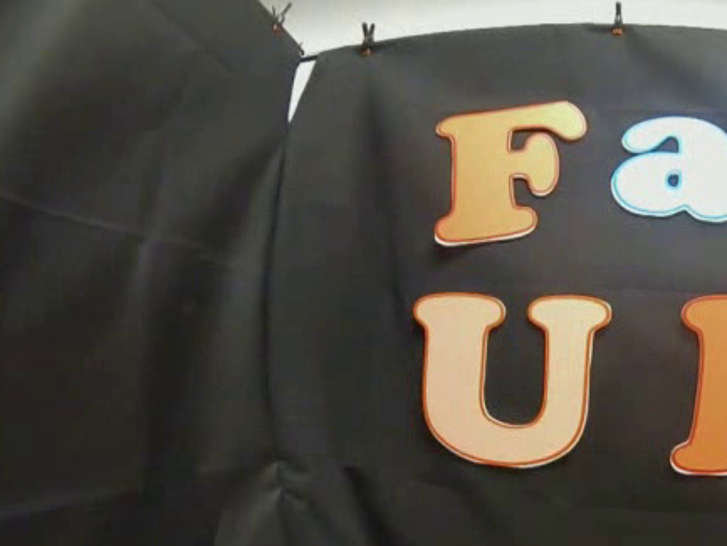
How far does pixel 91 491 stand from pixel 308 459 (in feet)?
1.34

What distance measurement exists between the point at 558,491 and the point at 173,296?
0.64 metres

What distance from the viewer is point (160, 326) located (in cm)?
69.9

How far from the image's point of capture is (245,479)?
77.8cm

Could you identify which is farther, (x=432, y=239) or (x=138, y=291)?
(x=432, y=239)

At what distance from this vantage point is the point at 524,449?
72.3cm

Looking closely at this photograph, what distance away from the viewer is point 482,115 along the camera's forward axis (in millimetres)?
933

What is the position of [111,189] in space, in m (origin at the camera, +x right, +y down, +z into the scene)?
(-0.339, -0.136, 0.648)

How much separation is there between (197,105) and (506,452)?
2.573 feet

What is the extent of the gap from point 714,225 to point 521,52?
0.55 m

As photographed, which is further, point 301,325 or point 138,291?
point 301,325

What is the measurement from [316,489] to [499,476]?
317 millimetres

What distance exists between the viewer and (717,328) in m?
0.64

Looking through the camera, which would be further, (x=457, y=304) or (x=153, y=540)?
(x=457, y=304)

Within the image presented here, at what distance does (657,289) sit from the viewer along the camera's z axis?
697mm

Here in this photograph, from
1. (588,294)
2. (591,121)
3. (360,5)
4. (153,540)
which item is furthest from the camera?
(360,5)

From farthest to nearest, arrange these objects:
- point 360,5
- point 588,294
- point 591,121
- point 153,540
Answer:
point 360,5
point 591,121
point 588,294
point 153,540

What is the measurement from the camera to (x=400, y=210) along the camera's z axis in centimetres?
93.7

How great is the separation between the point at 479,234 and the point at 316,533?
630 mm

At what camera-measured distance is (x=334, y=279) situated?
0.95 meters

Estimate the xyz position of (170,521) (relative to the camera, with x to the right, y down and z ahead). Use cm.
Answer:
(-28.8, 34.8, 62.5)

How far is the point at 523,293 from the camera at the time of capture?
793mm

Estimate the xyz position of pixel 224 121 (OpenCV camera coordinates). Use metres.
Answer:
(-0.250, -0.290, 0.863)
